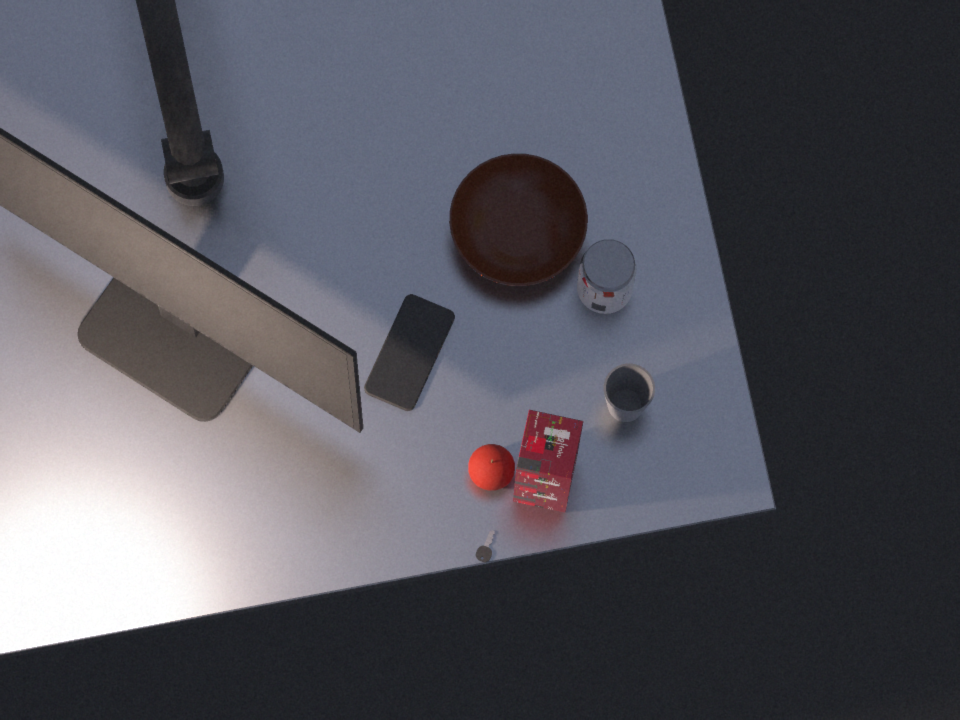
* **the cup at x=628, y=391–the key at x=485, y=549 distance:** 0.3 metres
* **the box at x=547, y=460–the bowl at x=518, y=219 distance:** 0.4 metres
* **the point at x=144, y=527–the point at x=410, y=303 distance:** 0.5 metres
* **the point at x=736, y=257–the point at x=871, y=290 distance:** 0.2 metres
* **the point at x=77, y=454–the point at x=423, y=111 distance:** 0.6 metres
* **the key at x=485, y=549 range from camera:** 4.1 metres
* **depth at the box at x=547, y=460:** 3.9 metres
